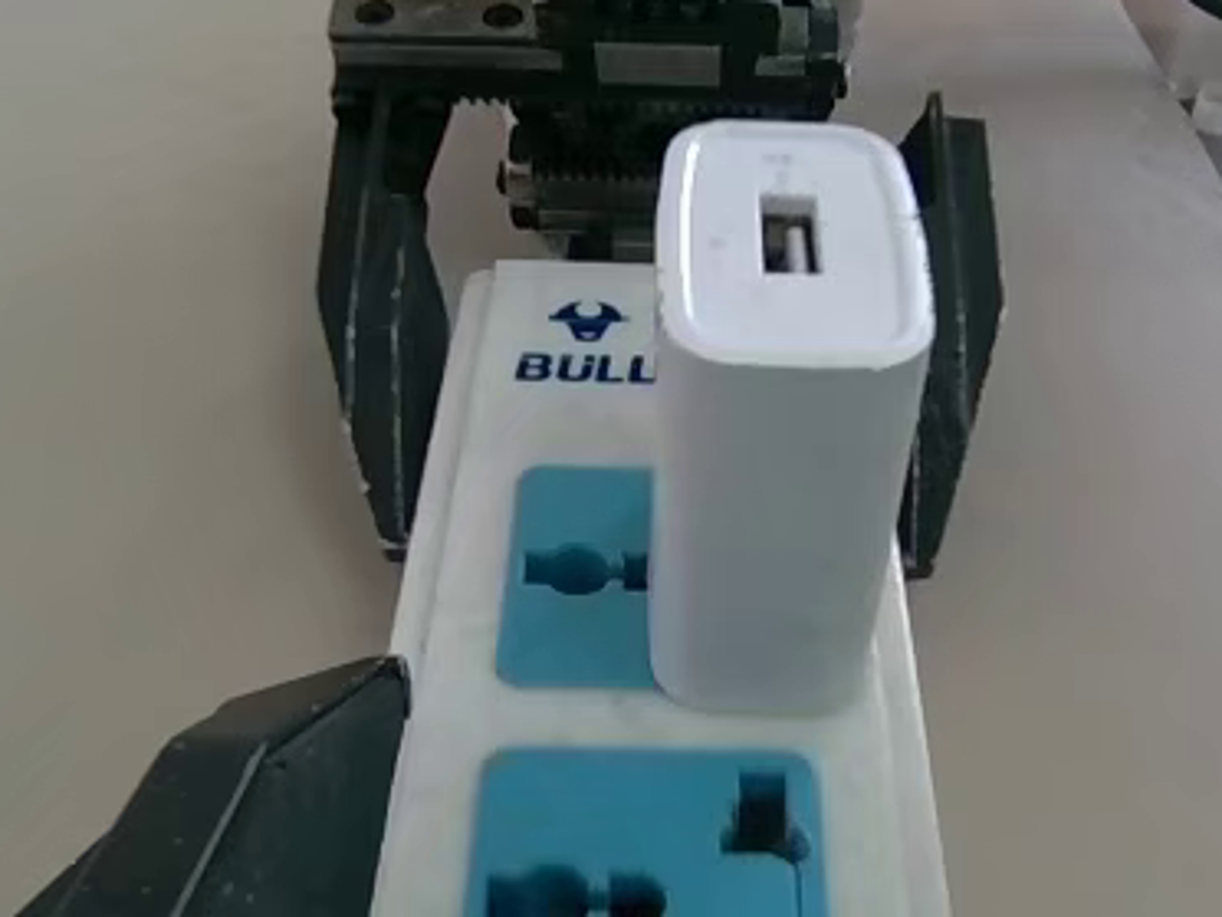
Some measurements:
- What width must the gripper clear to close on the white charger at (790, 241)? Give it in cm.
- 2.0 cm
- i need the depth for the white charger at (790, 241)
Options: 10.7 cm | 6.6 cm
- 10.7 cm
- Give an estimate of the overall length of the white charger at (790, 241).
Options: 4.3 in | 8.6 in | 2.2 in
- 2.2 in
